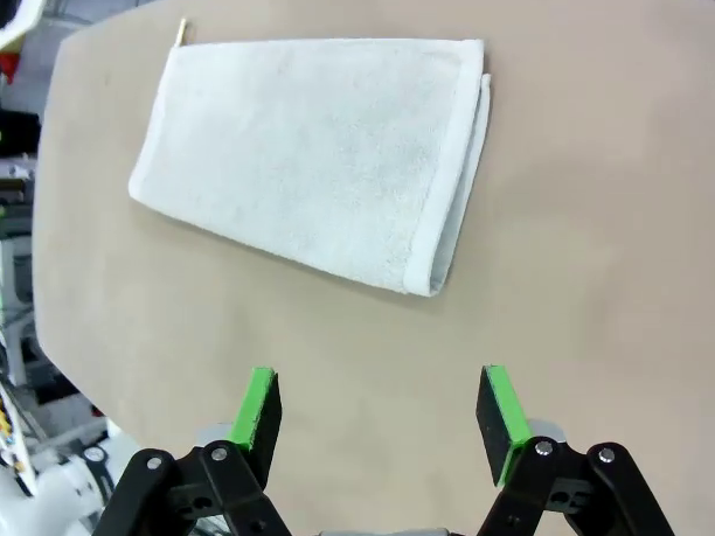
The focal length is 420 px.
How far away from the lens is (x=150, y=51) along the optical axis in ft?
1.410

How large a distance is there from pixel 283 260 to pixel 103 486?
0.634 meters

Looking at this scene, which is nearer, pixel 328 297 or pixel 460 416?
pixel 460 416

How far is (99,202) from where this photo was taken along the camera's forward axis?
497 mm

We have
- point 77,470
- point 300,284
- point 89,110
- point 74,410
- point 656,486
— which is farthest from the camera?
point 74,410

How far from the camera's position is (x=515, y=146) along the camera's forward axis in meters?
0.262

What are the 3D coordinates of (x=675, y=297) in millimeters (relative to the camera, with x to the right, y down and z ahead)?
(205, 18, 218)

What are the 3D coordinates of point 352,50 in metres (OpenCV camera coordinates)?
(-0.005, -0.174, 0.309)

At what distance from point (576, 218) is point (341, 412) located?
0.783 feet

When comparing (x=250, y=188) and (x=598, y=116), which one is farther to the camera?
(x=250, y=188)

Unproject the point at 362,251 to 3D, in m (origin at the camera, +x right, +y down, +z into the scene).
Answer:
(0.004, -0.012, 0.319)

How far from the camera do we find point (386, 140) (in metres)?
0.304

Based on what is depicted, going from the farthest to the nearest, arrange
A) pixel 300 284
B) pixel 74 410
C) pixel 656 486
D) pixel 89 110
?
1. pixel 74 410
2. pixel 89 110
3. pixel 300 284
4. pixel 656 486

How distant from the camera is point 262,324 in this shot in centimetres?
37.4

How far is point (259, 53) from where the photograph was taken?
351 millimetres

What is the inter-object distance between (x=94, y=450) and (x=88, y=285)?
0.371 m

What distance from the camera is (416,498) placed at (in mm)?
318

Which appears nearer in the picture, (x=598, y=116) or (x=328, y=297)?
(x=598, y=116)

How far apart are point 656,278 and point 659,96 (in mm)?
121

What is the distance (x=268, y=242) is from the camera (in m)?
0.360

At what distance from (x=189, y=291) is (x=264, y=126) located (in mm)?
186

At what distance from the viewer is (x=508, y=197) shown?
0.268 metres

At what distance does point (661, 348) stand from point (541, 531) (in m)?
0.172
